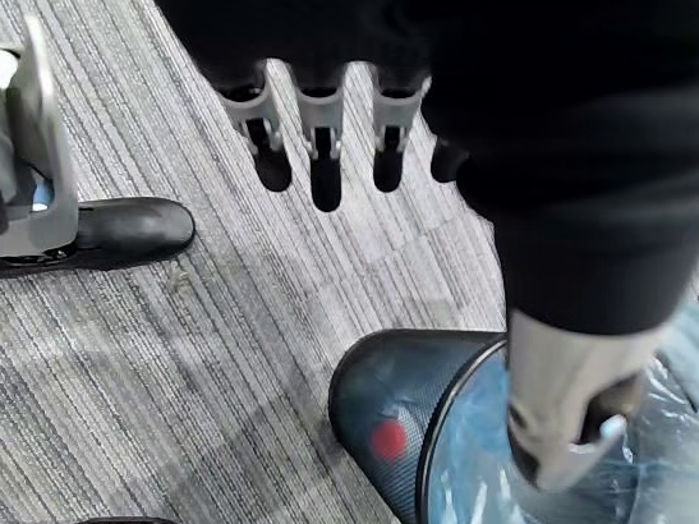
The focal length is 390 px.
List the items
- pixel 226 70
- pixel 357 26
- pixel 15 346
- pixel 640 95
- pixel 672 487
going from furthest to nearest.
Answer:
1. pixel 15 346
2. pixel 672 487
3. pixel 226 70
4. pixel 357 26
5. pixel 640 95

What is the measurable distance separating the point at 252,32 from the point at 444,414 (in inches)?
8.88

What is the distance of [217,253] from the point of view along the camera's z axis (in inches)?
17.12

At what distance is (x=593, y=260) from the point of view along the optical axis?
0.051 m

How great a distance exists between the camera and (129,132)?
1.363ft

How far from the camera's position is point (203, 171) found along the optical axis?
437 mm

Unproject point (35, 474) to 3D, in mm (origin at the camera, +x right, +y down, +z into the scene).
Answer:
(-294, 200, 367)

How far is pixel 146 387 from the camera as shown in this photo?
40.2 cm

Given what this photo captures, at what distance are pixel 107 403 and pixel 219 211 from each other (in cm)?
22.4

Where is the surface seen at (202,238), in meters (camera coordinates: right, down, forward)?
(-0.160, -0.026, 0.431)

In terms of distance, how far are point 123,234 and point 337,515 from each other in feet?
1.295

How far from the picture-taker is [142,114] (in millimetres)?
421

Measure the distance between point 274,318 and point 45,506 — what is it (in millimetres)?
271

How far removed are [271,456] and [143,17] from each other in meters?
0.502

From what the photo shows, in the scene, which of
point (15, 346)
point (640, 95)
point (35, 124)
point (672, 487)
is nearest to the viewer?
point (640, 95)

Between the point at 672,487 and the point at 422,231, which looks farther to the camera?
the point at 422,231

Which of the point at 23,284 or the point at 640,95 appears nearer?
the point at 640,95

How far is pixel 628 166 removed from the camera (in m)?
0.044

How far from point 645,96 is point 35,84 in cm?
17.4

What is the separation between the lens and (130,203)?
0.388 metres

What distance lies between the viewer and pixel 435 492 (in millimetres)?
217

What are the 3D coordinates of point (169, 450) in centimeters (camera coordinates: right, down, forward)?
(-18.6, 19.5, 40.3)

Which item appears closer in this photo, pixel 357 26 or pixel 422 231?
pixel 357 26
